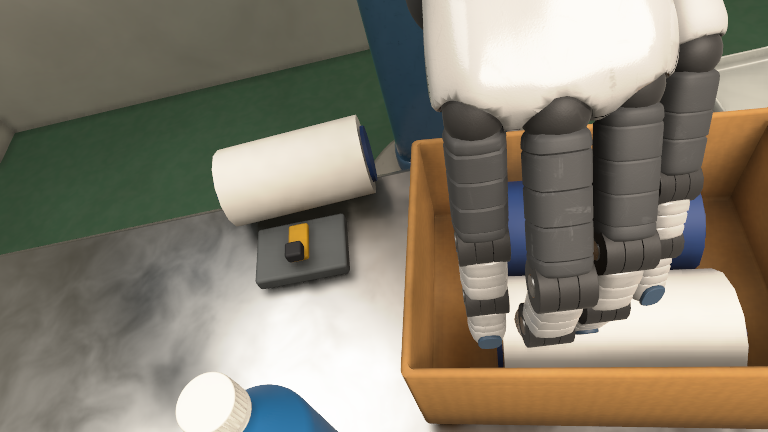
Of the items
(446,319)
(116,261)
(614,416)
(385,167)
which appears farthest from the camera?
(385,167)

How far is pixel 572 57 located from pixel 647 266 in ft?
0.29

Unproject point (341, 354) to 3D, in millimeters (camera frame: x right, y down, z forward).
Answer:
(-41, 132, 502)

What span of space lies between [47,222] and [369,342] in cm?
192.2

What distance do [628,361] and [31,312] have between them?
0.63 meters

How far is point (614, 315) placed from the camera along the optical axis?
0.23 m

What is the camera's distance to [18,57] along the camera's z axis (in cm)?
206.2

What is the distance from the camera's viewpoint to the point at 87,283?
619 millimetres

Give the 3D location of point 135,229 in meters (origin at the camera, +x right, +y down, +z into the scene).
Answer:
(-0.309, 0.017, 0.654)

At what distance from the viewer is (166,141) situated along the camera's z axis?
210.2 cm

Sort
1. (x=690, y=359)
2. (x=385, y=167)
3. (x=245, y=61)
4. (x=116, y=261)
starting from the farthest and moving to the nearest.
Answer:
(x=245, y=61), (x=385, y=167), (x=116, y=261), (x=690, y=359)

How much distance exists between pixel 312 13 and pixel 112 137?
0.98 metres

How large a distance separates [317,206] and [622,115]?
16.80 inches

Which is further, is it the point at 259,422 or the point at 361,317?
the point at 361,317

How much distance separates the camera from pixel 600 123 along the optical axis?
0.20 meters

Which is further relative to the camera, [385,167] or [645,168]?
[385,167]

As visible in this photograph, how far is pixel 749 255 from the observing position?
18.51 inches

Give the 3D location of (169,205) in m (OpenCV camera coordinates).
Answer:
(-0.769, -0.038, 1.886)

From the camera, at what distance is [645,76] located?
178 millimetres

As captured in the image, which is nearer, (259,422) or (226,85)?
(259,422)

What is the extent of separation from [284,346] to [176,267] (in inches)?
7.05

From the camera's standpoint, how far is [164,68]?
7.103 ft

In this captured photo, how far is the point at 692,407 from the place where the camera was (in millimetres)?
365
